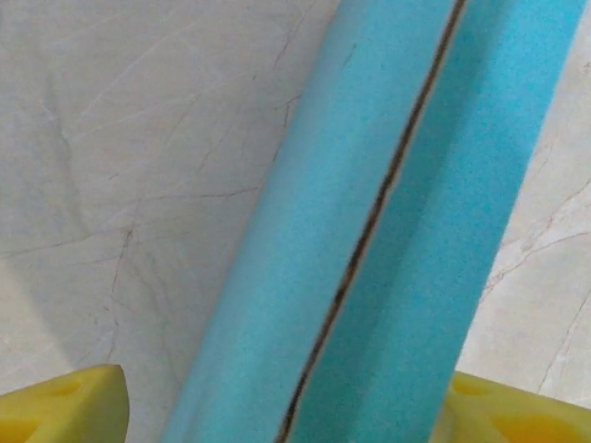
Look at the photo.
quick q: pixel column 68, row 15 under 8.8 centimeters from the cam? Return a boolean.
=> False
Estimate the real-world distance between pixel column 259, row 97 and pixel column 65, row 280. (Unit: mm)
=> I'd say 106 millimeters.
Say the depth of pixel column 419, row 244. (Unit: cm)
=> Roughly 6.2 centimeters.
